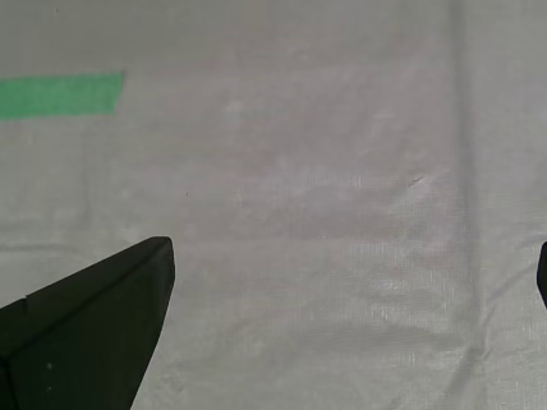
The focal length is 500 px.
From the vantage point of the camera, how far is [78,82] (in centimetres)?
24.2

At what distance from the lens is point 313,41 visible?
0.765 feet

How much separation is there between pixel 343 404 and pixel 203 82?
0.174 m

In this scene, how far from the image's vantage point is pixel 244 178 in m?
0.243

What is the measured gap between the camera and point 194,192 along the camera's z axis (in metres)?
0.245

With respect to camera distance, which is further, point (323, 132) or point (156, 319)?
point (323, 132)

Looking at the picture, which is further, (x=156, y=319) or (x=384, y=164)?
(x=384, y=164)

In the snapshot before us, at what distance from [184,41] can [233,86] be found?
32 mm

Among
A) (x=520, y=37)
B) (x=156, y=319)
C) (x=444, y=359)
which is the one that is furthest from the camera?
(x=444, y=359)

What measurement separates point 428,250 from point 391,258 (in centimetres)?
1.9

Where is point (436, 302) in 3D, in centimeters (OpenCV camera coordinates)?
(8.2, 4.8, 24.4)

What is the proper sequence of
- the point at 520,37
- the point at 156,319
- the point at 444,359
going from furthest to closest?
the point at 444,359
the point at 520,37
the point at 156,319

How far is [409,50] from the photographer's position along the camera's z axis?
0.231 metres

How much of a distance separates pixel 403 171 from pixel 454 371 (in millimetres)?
104

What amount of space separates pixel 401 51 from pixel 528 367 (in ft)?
0.562

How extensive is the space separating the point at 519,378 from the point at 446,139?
12.7 cm

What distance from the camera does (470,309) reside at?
243mm

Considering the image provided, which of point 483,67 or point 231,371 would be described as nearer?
point 483,67

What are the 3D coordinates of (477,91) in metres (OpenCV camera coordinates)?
(0.100, -0.056, 0.230)

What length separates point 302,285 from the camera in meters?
0.247

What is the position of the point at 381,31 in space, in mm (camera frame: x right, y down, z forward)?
(52, -84, 230)

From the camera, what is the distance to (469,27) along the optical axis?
22.7cm

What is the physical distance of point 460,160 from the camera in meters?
0.235
